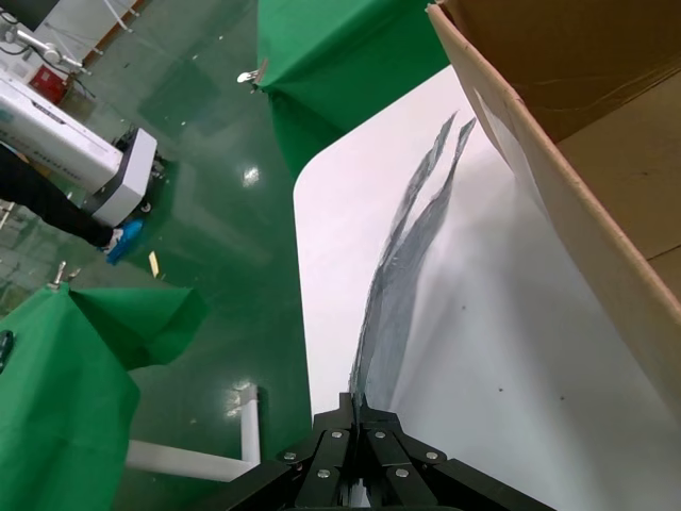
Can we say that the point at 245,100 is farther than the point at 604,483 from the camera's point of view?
Yes

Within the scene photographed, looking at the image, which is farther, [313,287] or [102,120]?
[102,120]

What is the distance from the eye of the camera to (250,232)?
6.158 ft

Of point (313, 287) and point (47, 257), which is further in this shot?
point (47, 257)

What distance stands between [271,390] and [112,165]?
2012mm

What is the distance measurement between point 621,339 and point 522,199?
12.9 cm

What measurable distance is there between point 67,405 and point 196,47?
3846 millimetres

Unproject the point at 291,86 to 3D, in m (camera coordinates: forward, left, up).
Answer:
(0.724, 0.081, 0.290)

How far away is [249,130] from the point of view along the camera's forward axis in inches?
93.37

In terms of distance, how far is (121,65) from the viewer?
4.977 meters

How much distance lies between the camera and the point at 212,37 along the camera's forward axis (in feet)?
11.711

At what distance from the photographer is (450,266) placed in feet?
1.096

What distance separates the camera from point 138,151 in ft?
8.893

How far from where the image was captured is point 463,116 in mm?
410

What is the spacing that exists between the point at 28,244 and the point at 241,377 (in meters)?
3.456

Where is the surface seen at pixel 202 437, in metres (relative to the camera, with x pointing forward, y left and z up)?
(1.409, 0.458, -0.622)

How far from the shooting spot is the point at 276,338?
1432 mm

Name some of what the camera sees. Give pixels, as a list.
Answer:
- packaging (409,266)
